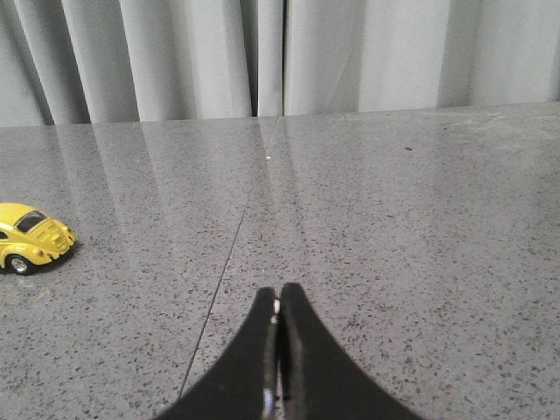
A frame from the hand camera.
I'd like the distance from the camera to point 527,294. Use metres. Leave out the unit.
0.253
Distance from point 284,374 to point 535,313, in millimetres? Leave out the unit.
205
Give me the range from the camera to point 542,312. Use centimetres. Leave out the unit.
23.8
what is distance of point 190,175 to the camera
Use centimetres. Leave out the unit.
47.1
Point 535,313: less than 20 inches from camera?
yes
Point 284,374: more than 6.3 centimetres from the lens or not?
yes
